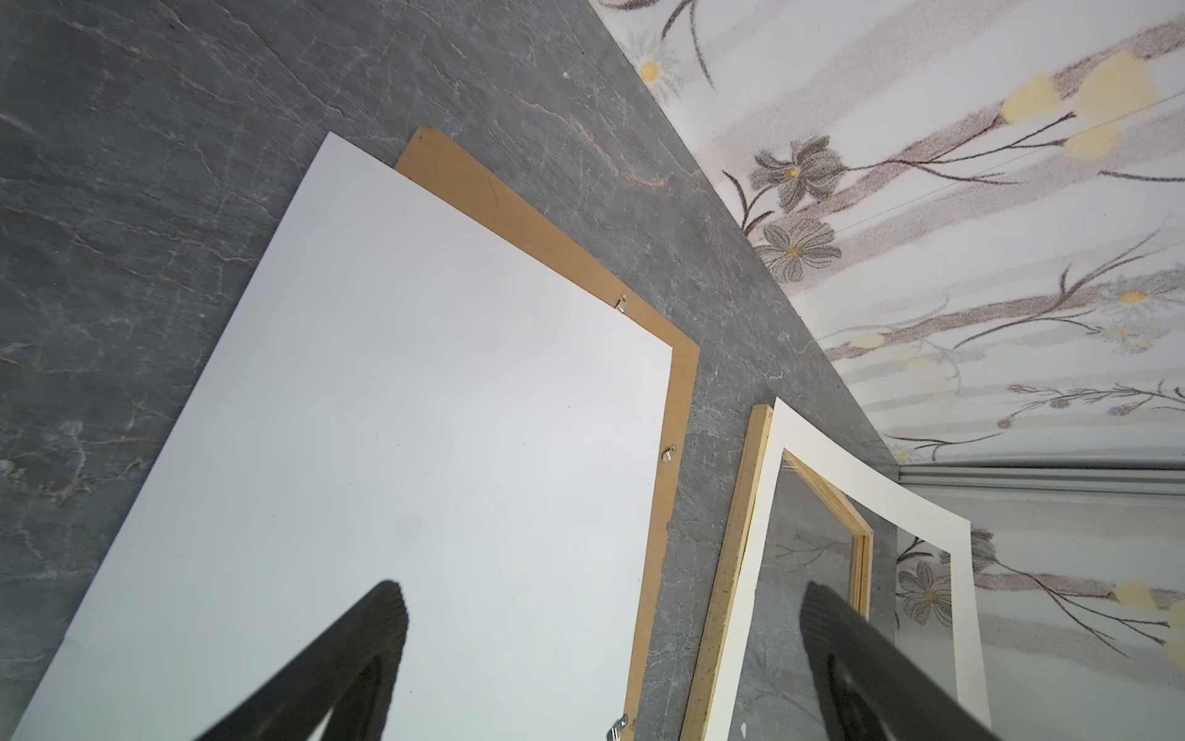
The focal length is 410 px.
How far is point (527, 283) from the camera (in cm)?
30.4
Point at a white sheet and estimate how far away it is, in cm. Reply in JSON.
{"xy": [421, 420], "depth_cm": 24.2}
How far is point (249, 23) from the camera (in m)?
0.216
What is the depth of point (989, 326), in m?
0.567
